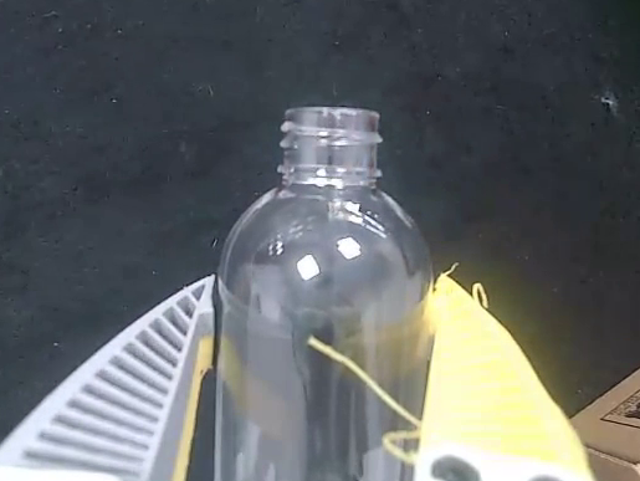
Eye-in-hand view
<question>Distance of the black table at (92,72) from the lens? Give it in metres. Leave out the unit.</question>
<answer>0.238</answer>
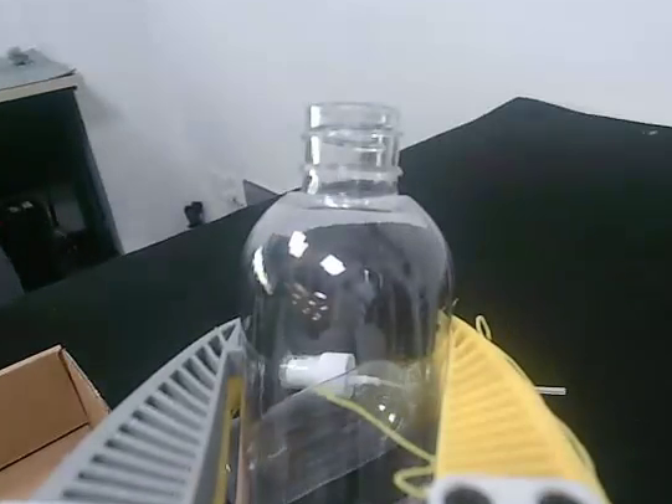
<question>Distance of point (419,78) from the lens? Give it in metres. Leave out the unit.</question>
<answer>0.819</answer>
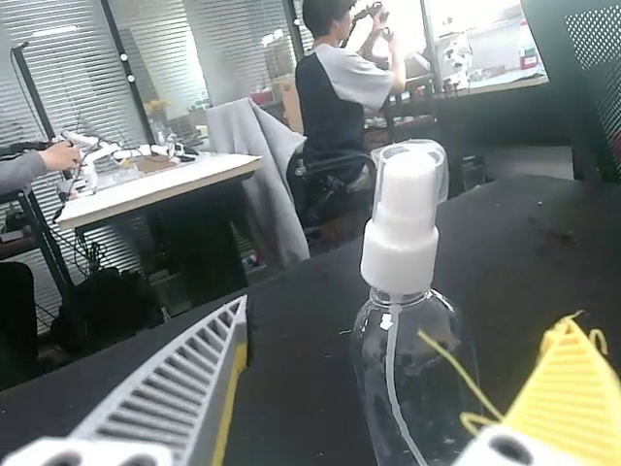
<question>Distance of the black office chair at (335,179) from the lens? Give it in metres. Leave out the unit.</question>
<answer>1.593</answer>
